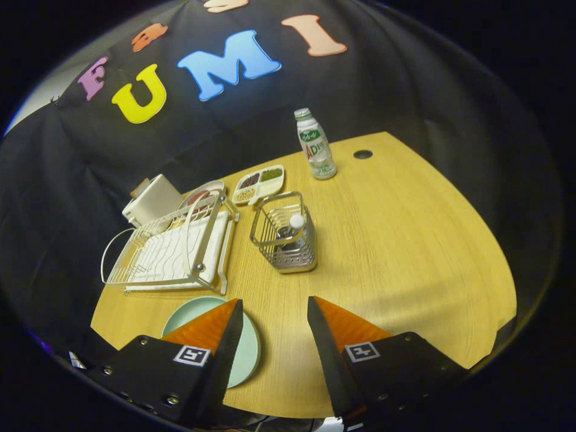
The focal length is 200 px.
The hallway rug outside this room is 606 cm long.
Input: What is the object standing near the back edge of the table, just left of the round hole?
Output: A white and green bottle
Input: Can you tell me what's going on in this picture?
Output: A two-jawed gripper with orange inner pads faces a wooden table holding a dish rack, a metal basket, a bottle and some dishes, with colourful letters on a black curtain behind.
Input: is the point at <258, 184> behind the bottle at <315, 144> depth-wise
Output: Yes
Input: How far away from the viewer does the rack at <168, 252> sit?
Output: It's about 17.9 inches away.
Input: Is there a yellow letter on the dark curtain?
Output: Yes, a yellow U.
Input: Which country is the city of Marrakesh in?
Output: Marrakesh is in Morocco.
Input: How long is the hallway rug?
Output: The hallway rug is 606 cm long.
